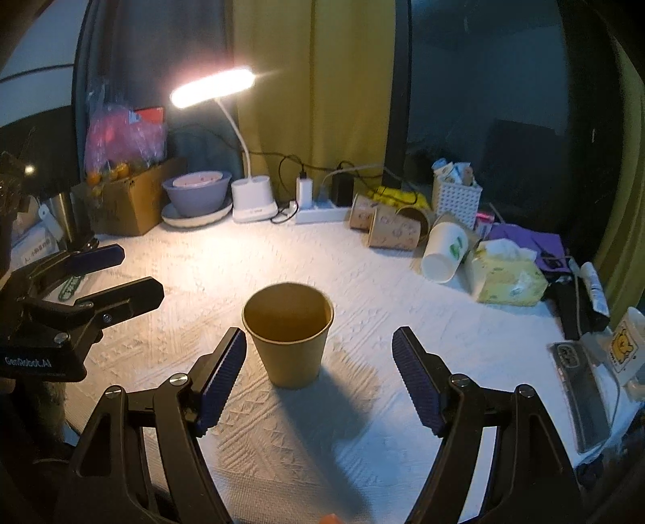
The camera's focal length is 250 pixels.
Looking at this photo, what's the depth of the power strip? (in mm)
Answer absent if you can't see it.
505 mm
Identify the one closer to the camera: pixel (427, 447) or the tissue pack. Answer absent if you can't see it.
pixel (427, 447)
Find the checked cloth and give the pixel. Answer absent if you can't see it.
absent
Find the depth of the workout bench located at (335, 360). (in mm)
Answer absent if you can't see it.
absent
